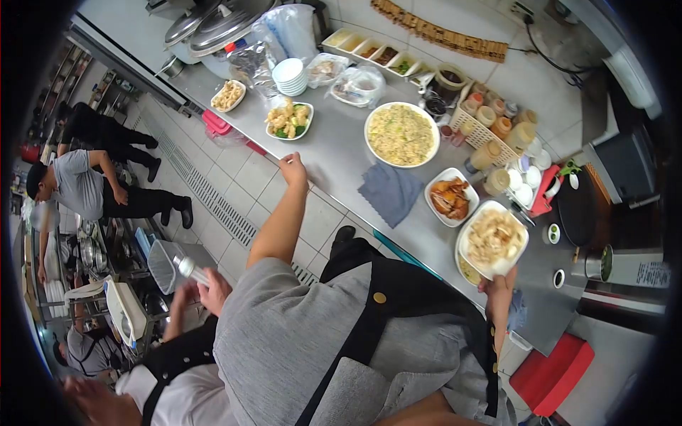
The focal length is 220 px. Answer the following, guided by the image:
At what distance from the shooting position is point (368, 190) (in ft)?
2.12

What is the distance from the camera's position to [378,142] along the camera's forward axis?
635 millimetres

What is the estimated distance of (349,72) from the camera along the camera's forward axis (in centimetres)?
64.9

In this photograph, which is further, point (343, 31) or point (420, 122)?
point (343, 31)

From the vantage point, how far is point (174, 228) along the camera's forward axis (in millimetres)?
1631

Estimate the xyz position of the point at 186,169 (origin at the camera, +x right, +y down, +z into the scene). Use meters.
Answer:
(-1.560, -0.427, 1.701)

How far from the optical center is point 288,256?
0.44 m

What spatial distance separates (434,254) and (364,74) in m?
0.64

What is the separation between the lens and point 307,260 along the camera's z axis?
1452mm

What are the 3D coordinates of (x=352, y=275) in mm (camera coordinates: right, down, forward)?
(8, 79, 268)

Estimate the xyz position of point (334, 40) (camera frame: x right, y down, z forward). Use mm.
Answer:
(-44, -722, 703)

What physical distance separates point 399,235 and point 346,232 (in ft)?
2.49

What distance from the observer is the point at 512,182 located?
0.57 meters

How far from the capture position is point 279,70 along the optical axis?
24.60 inches

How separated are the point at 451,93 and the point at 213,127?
1245 millimetres

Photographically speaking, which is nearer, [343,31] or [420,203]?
[420,203]

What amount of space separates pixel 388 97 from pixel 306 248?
3.553 ft

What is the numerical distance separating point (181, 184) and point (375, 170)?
77.42 inches

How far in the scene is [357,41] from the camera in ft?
2.18

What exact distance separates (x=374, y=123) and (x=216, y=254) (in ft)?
5.23
